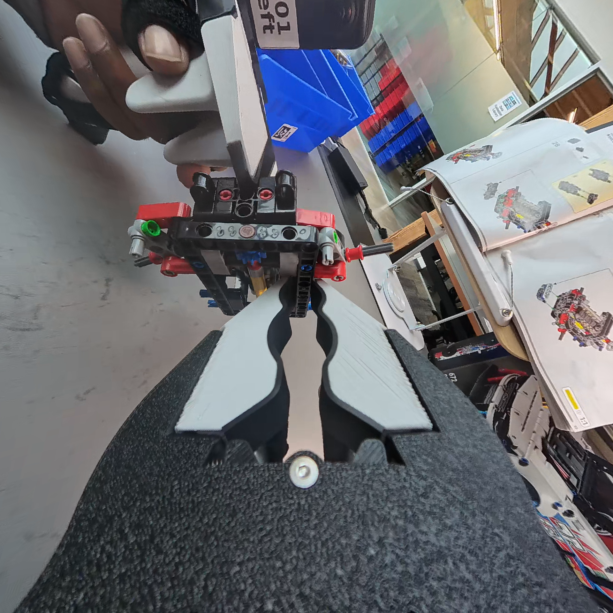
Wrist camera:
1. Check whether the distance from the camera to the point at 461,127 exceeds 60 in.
yes
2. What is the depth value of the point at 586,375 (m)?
0.323 m
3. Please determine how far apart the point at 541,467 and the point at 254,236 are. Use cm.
54.5 cm
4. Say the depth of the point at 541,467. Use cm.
38.8 cm
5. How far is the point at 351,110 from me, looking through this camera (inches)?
17.0 in
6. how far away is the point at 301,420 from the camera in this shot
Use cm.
23.3 cm
